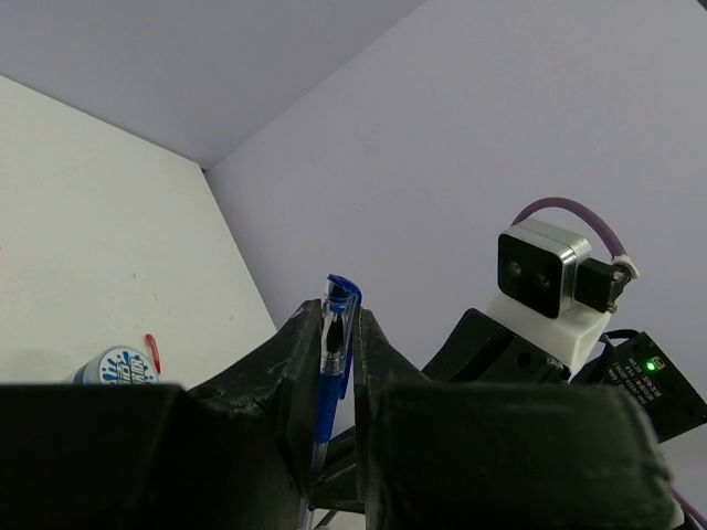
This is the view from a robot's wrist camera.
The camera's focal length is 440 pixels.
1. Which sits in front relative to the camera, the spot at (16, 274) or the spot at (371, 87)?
The spot at (16, 274)
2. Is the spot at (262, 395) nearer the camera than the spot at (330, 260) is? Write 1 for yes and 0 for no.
1
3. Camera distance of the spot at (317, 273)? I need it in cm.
84.3 centimeters
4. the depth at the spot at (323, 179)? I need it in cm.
85.4 centimeters
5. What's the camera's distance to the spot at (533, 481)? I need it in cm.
3.0 centimeters
